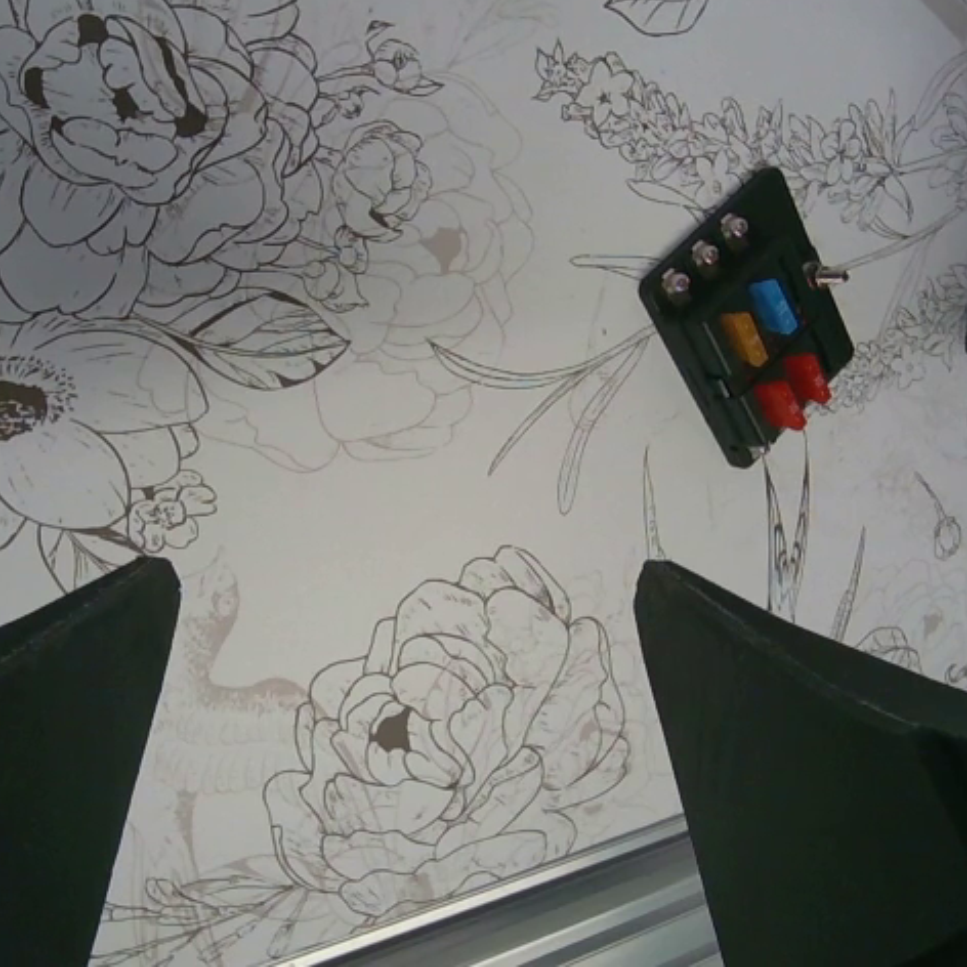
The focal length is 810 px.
Question: How far would my fingertips travel in a straight line to get to the yellow fuse at [740, 326]?
A. 26.2 cm
B. 16.5 cm
C. 41.5 cm
D. 65.8 cm
Answer: B

Question: How far across, left or right, is the blue fuse at [771, 302] from the jaws?
A. right: 12.2 cm
B. left: 12.2 cm
Answer: A

Question: how far left or right do the fingers have to go to be in line with the red fuse at [775, 398]
A. right: 12.8 cm
B. left: 12.8 cm
Answer: A

Question: With 6 cm more along my pointing direction, would I still be short of the red fuse at [775, 398]?
A. Yes
B. No
Answer: A

Question: Would the hand remain short of the blue fuse at [771, 302] following a 22 cm forward move along its axis?
A. No
B. Yes
Answer: A

